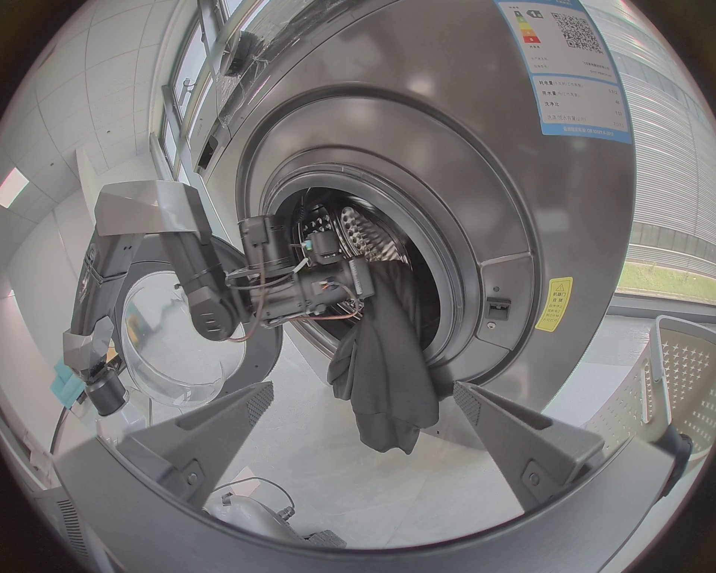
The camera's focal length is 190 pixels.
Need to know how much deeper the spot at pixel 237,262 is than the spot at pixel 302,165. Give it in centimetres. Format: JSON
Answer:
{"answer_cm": 14.6}
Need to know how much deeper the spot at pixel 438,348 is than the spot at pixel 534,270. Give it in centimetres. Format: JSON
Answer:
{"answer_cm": 10.7}
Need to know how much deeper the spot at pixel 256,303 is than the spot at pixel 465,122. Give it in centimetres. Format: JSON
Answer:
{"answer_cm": 11.4}
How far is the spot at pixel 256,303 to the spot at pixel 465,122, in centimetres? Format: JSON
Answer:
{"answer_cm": 24.3}
